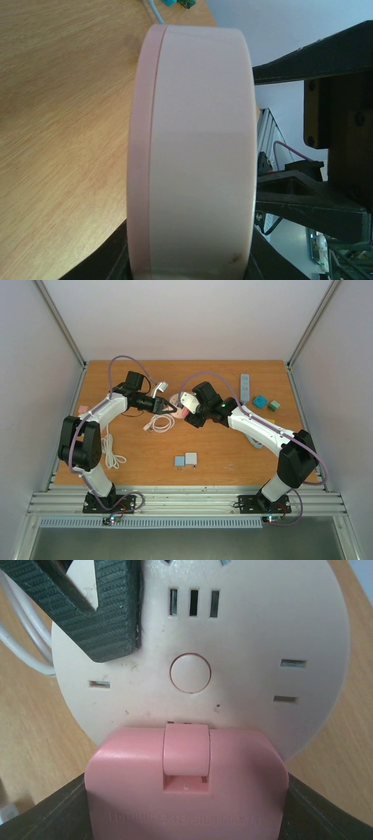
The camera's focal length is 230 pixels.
[request] Does the pink plug at pixel (x=186, y=793) lie beyond 1.2 inches of the camera?
(1) No
(2) Yes
[reply] 2
[request] Tell me how far into the scene the socket at pixel (x=233, y=647) sits, measured from the camera.
(1) 2 inches
(2) 3 inches
[reply] 2
[request] Which is farther away in this picture, the point at (x=225, y=774) or the point at (x=320, y=757)?
(1) the point at (x=225, y=774)
(2) the point at (x=320, y=757)
[reply] 2
[request] Give me the range from the camera to the point at (x=274, y=814).
(1) 3 inches
(2) 1 inch
[reply] 1
[request] How far away from the viewer does the point at (x=365, y=679) sit?
(1) 3 inches
(2) 2 inches
(3) 7 inches
(4) 14 inches
[reply] 4
[request] What's the camera depth reading for the point at (x=178, y=593)?
(1) 6 inches
(2) 3 inches
[reply] 2
